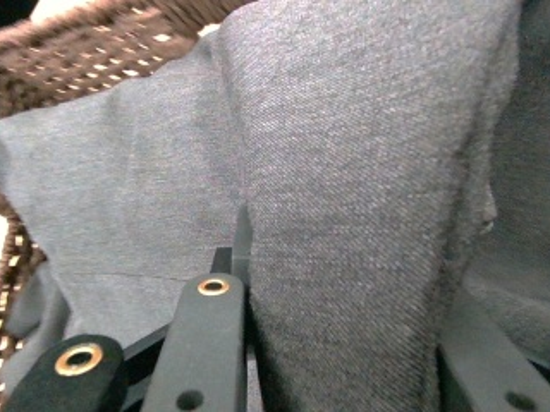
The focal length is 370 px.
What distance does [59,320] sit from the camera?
0.197 meters

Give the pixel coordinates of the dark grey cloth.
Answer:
(356, 172)

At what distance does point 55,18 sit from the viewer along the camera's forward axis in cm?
19.5

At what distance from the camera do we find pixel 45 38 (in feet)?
0.673

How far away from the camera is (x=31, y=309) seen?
22.9cm

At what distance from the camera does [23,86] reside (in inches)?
9.77

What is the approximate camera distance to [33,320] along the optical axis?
0.750 feet

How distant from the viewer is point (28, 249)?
25.0 cm
